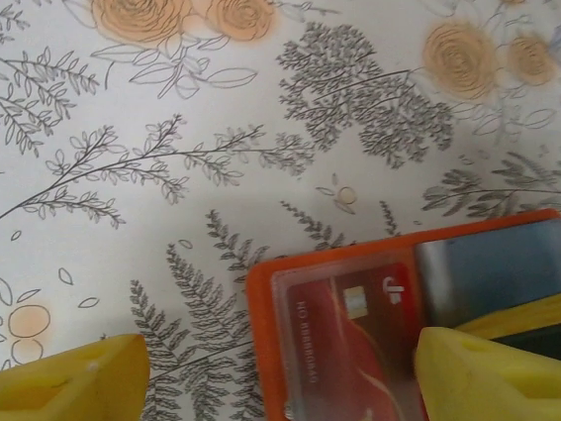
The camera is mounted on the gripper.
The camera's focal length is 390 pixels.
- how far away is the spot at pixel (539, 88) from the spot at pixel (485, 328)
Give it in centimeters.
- ~13.3 centimeters
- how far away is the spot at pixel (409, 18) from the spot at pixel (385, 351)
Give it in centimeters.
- ~15.0 centimeters
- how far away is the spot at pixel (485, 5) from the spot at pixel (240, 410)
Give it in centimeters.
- ~21.9 centimeters
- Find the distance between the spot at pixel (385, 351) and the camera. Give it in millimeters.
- Looks like 141 millimeters.
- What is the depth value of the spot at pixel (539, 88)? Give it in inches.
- The camera is 7.6 inches from the spot at pixel (539, 88).
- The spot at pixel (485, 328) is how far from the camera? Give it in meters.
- Maybe 0.131 meters.
